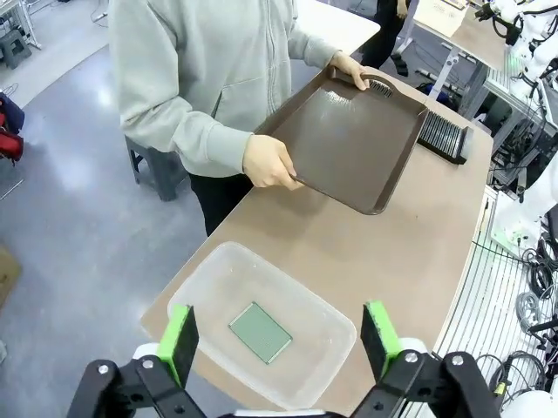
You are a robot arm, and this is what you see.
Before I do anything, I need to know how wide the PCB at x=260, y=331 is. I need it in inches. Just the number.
3.3
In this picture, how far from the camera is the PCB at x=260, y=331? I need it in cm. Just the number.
64.2
